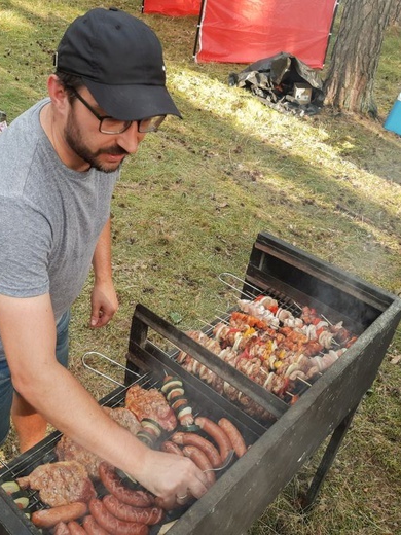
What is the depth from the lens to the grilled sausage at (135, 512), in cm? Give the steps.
Opposite edges: (102, 501), (162, 518)
Physical size across the line of sight ≈ 25.5 cm
Apparent size = √((162 − 102)² + (518 − 501)²) = 62 px
Focal length ≈ 510 px
Distance from the camera = focal length × physical size ÷ apparent size = 510 × 25.5 ÷ 62 = 209.8 cm
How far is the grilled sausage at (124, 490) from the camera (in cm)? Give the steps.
Opposite edges: (99, 467), (152, 506)
Physical size across the line of sight ≈ 27.9 cm
Apparent size = √((152 − 99)² + (506 − 467)²) = 66 px
Distance from the camera = focal length × physical size ÷ apparent size = 510 × 27.9 ÷ 66 = 215.6 cm
